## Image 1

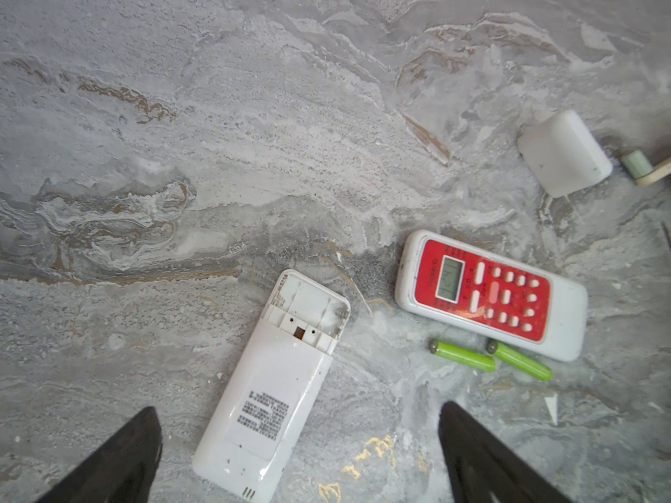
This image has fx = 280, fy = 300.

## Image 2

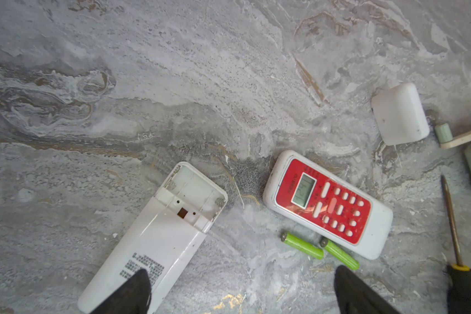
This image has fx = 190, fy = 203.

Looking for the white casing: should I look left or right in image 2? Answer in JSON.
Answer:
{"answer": "right"}
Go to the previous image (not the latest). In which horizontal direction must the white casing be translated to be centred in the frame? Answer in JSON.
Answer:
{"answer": "left"}
